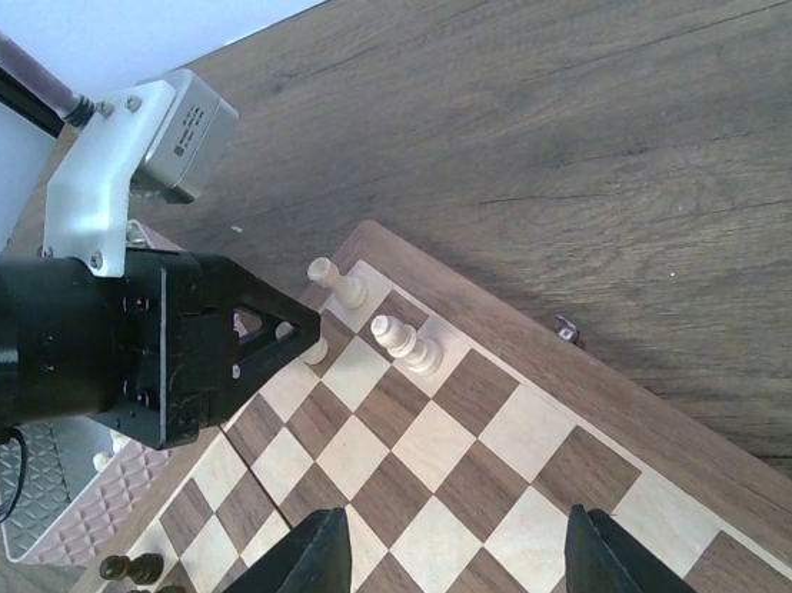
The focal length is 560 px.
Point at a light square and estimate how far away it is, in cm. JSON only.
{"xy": [528, 429], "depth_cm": 22.7}
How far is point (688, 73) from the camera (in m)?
0.289
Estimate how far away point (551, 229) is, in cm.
29.1
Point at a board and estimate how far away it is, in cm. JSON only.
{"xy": [458, 467], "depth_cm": 23.4}
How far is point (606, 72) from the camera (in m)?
0.315
